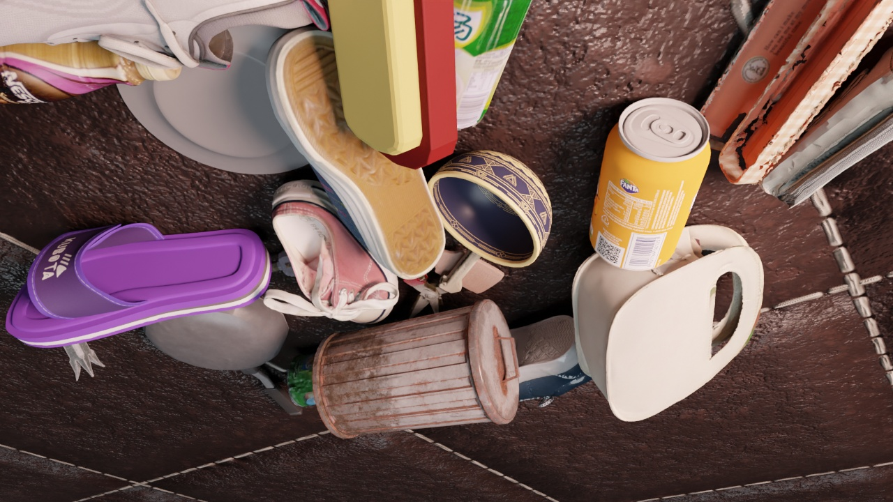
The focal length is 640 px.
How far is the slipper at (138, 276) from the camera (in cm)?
62.8
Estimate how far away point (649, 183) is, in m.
0.500
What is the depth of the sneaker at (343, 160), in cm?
52.3
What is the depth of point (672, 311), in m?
0.614
